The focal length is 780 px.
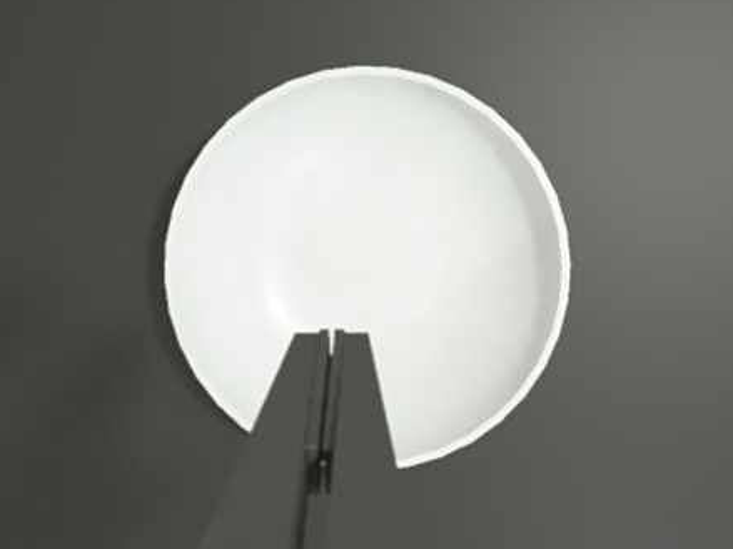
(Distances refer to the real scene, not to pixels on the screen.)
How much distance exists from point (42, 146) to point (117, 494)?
167mm

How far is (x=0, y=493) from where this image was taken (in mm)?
380

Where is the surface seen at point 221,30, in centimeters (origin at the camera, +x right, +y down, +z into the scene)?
(-6.6, -11.1, 35.3)

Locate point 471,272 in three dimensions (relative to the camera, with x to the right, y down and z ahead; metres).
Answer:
(0.048, -0.001, 0.354)

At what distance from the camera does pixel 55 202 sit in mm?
365

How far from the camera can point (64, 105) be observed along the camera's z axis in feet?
1.182

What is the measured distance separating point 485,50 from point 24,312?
9.63 inches

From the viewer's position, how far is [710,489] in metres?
0.363

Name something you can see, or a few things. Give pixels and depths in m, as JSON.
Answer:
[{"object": "bowl", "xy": [373, 249], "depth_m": 0.356}]

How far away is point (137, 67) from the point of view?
35.7 centimetres

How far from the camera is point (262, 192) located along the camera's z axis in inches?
13.71

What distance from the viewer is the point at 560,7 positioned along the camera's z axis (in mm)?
345

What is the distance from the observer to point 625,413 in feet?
1.187
